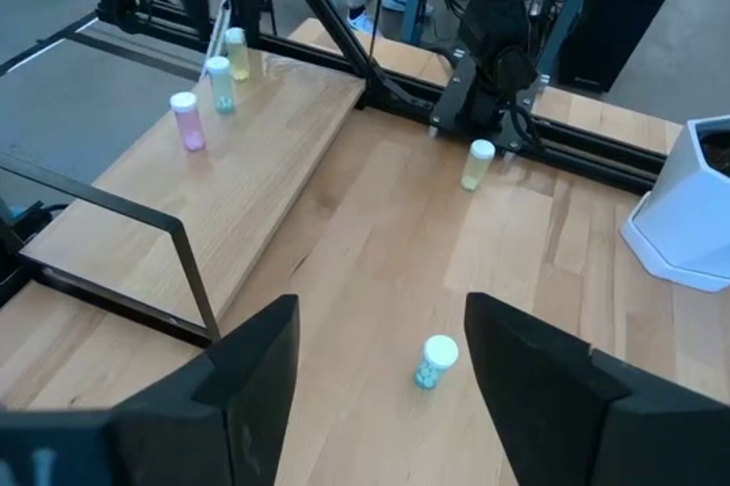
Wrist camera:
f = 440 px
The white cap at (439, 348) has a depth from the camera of 35.4 centimeters.
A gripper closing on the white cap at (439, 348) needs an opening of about 2.8 centimeters.
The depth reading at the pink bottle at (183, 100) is 44.9 centimeters.
